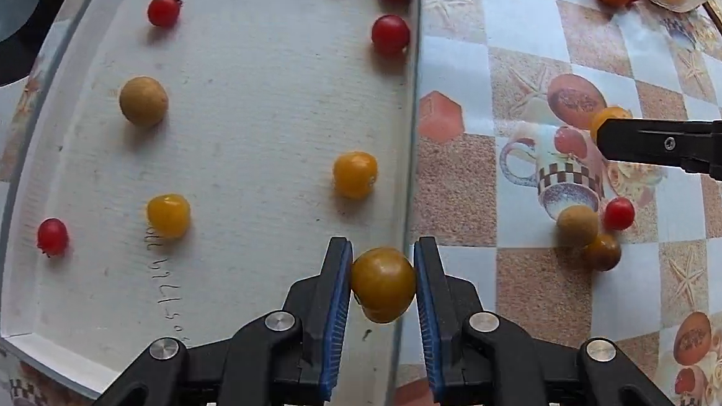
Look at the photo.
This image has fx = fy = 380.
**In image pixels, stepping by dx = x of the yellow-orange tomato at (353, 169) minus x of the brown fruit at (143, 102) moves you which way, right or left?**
Right.

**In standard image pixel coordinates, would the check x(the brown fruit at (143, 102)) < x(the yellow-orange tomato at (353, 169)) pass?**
Yes.

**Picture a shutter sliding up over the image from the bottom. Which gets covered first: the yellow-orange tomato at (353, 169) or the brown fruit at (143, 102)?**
The yellow-orange tomato.

